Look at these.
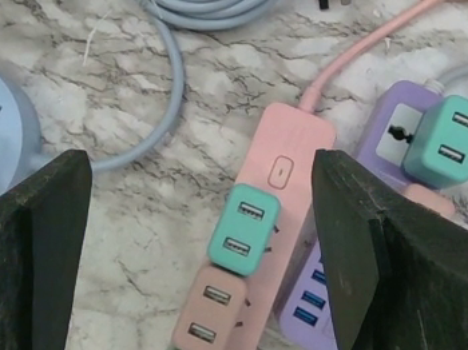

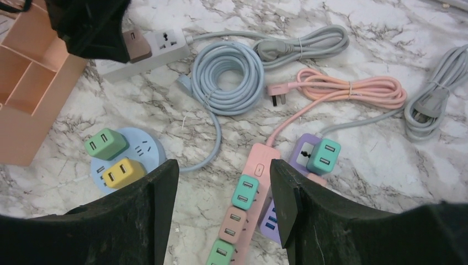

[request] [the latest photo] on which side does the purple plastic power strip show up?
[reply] Right
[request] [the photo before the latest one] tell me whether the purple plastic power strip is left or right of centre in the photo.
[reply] Right
